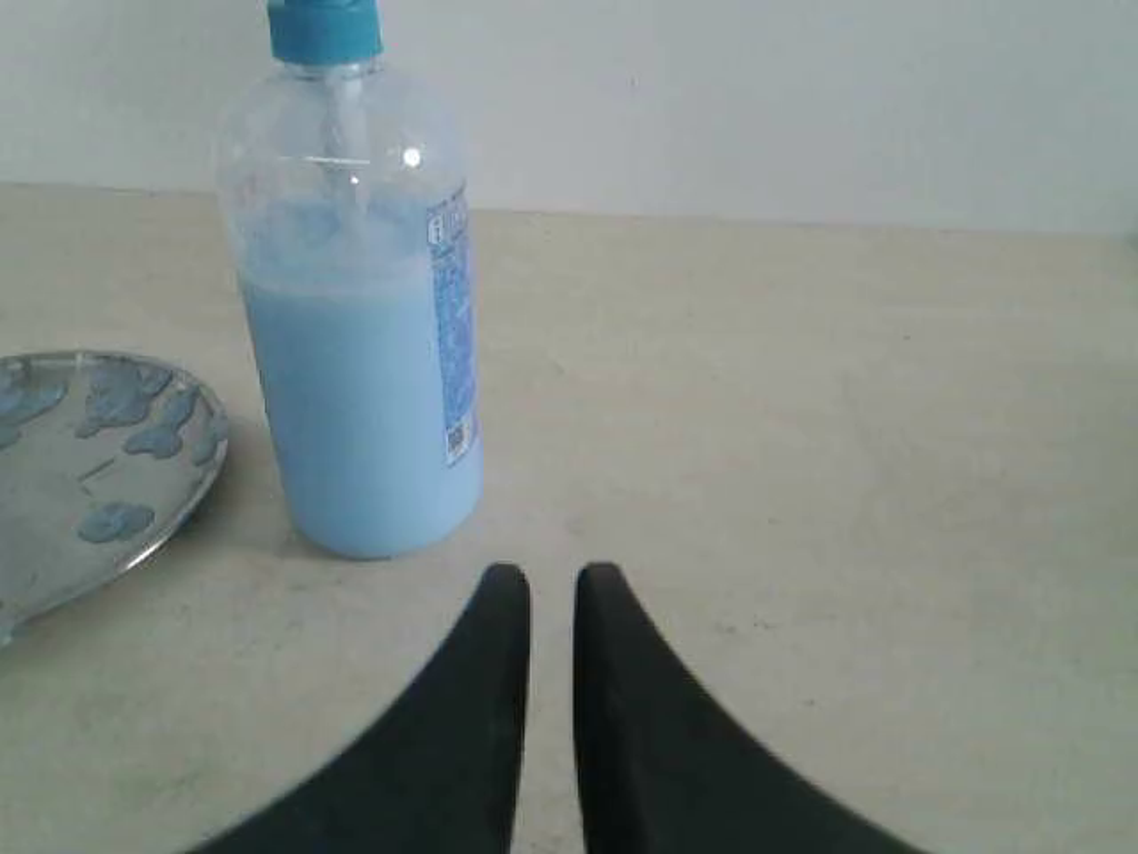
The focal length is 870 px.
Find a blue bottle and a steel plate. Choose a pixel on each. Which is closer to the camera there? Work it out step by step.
Blue bottle: at (360, 338), depth: about 30.5 cm
Steel plate: at (91, 468), depth: about 40.7 cm
Depths: 30.5 < 40.7
Closer: blue bottle
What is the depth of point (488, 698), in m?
0.08
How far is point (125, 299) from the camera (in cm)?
54.6
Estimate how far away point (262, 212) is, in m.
0.29
